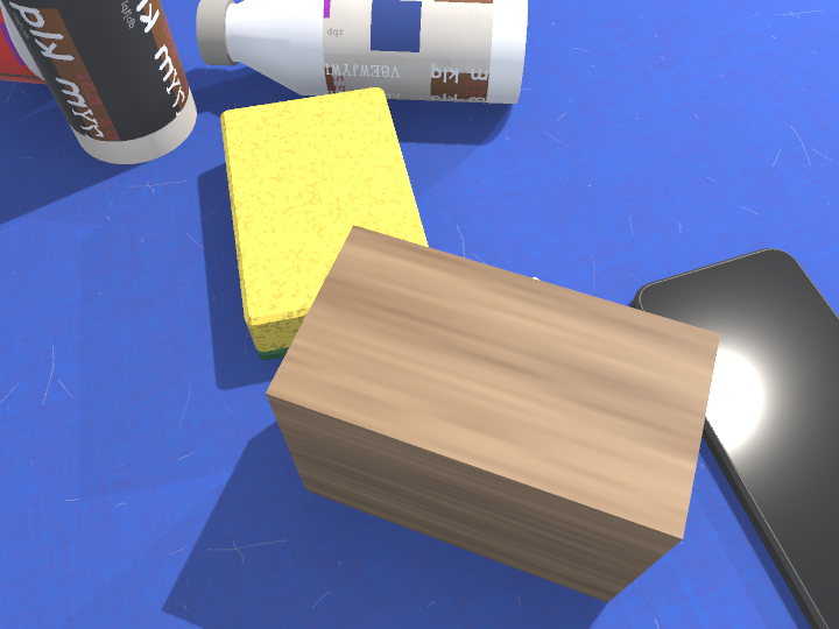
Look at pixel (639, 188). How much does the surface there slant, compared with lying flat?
0°
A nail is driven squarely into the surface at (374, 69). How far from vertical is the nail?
80°
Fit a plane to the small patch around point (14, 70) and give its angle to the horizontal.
70°
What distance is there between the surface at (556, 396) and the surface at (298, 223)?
14 centimetres
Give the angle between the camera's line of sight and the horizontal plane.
59°
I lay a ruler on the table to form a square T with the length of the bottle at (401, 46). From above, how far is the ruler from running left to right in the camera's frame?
87°
